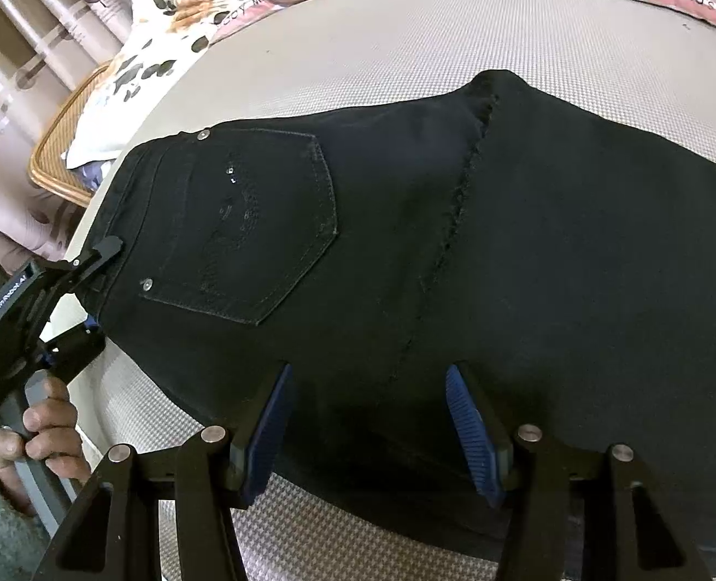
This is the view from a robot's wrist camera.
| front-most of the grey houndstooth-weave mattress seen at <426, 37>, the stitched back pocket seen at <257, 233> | stitched back pocket |
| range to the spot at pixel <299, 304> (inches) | 6.3 |
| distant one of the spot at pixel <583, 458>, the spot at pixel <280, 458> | spot at pixel <280, 458> |
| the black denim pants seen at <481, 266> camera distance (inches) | 5.4 |
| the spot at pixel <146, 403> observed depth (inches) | 7.1 |
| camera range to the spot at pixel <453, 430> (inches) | 4.6 |
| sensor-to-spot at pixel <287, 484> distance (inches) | 5.1 |
